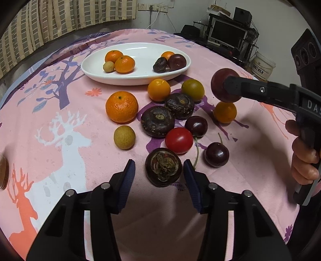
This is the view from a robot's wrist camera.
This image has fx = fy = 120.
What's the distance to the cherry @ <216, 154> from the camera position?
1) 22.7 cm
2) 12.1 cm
2
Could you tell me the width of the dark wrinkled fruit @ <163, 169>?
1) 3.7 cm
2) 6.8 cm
1
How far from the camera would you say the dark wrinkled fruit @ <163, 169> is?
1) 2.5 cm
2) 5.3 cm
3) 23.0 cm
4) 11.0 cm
4
